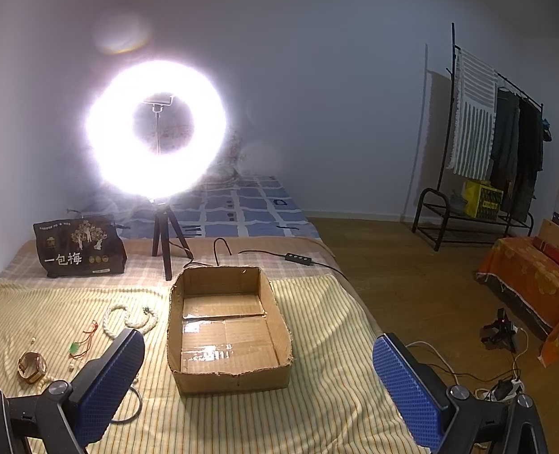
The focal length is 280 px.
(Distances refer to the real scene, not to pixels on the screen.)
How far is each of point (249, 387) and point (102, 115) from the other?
0.580 m

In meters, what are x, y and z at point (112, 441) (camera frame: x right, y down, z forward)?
(-0.211, 0.275, 0.226)

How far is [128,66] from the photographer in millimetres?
1397

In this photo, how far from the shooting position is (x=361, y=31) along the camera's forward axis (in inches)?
63.09

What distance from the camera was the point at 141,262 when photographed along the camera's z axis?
0.651 metres

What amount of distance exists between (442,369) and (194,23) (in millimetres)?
2273

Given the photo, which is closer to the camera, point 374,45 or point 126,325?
point 126,325

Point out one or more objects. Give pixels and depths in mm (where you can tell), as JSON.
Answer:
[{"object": "orange-covered table", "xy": [541, 284]}, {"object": "open cardboard box", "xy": [230, 329], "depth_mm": 463}, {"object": "clothes rack", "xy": [492, 154]}]

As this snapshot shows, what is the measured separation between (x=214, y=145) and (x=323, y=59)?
1551mm

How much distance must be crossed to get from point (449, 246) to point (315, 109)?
140.8 cm

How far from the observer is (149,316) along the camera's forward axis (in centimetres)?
47.0

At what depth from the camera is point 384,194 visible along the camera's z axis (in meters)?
2.148

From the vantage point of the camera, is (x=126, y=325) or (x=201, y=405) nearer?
(x=201, y=405)

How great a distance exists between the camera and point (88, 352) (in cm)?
35.3

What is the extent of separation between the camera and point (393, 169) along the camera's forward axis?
6.798 ft

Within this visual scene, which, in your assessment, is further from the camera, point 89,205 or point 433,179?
point 433,179

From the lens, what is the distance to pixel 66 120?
2.722 ft

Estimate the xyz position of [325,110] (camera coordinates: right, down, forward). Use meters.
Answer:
(0.334, -0.826, 1.811)
